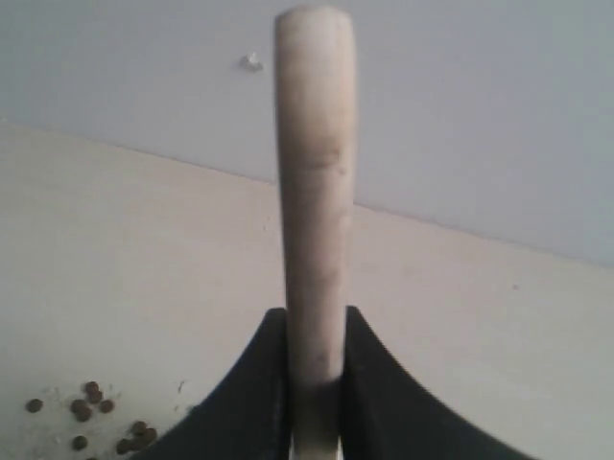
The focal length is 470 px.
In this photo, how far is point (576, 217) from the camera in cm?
42.3

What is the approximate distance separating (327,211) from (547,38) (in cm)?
36.1

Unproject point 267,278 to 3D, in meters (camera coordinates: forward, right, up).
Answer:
(0.394, -0.032, -0.056)

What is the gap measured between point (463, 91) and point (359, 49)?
96 mm

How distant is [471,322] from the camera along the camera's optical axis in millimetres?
373

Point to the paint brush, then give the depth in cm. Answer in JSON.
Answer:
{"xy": [315, 192], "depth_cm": 6.8}

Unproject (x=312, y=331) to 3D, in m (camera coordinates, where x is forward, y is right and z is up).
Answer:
(0.082, 0.001, -0.021)

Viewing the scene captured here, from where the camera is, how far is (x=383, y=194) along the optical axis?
0.48 metres

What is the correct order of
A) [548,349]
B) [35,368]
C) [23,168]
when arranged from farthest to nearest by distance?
[23,168] > [548,349] > [35,368]

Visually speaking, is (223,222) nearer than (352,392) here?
No

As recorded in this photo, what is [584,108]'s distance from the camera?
374 mm

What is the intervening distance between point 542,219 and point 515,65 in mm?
146

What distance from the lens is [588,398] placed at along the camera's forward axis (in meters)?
0.33

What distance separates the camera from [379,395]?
7.7 cm

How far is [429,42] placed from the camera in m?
0.39

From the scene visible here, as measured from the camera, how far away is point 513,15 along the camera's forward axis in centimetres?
35.6

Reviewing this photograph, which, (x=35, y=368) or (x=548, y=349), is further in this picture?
(x=548, y=349)

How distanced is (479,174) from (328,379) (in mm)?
383
